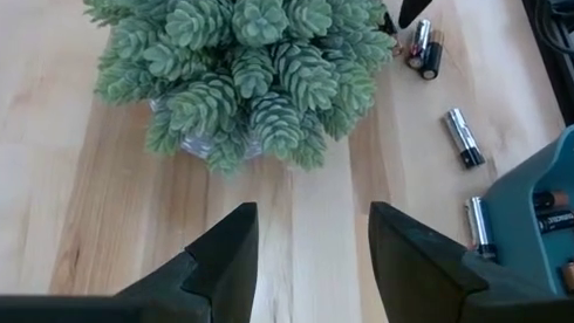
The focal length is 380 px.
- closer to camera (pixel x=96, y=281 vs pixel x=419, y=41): pixel x=96, y=281
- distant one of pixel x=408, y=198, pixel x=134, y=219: pixel x=408, y=198
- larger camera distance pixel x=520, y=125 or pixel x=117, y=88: pixel x=520, y=125
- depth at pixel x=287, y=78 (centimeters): 15.0
